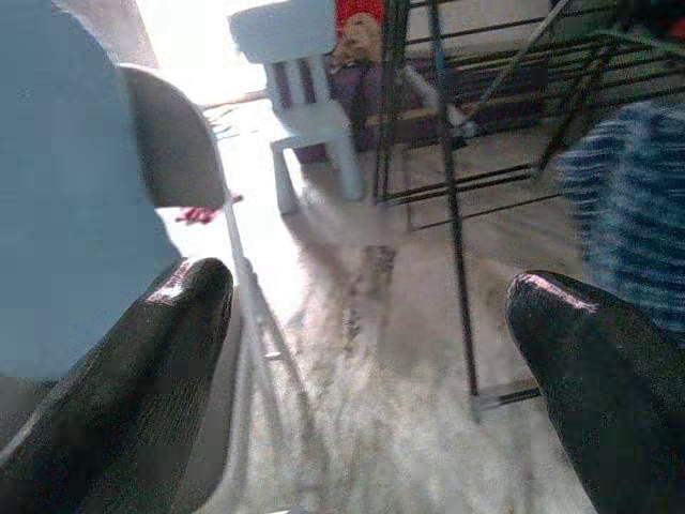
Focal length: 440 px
- Which object lies further away from the lens, the surface at column 514, row 472 or the surface at column 378, row 350?
= surface at column 378, row 350
- Compute the depth of the surface at column 520, row 290 in camera coordinates. In metres, please. Digits only.
= 0.099
- If I drew a straight line from the surface at column 202, row 133 to the surface at column 520, row 290, how long would it be (metres)? Digits only.
= 0.489
- How far back from the lens is the surface at column 324, row 64 (metres)? Digits only.
= 1.427
- What distance separates the surface at column 546, row 392 from the camera (metres)? Digits only.
= 0.088
- Estimate the distance between the camera and the surface at column 202, row 133. In metres, please. Digits only.
= 0.515
- If I'm looking through this camera, how far away is the surface at column 111, row 354 (metres)? Digits only.
= 0.064
